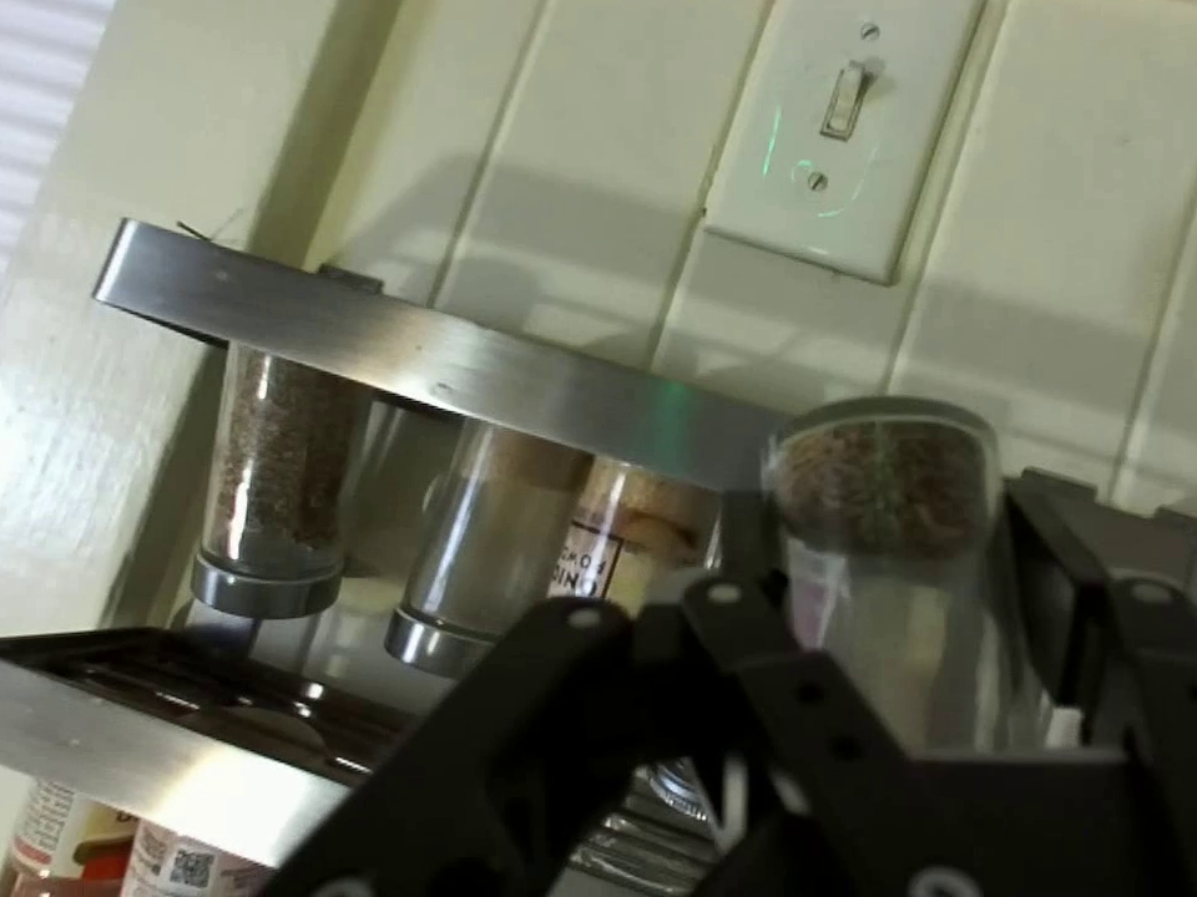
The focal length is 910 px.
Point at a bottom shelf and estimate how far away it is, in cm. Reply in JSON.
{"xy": [124, 748], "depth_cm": 23.7}
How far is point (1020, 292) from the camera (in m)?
0.318
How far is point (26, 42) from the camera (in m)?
0.460
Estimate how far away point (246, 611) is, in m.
0.283
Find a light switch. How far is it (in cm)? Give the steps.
Location: (843, 138)
Opposite edges: (747, 83), (935, 145)
Apparent size = √((935 - 747)² + (145 - 83)²) = 198 px
True size ≈ 7.2 cm
Distance from the camera = focal length · true size / apparent size = 910 · 7.2 / 198 = 33.1 cm
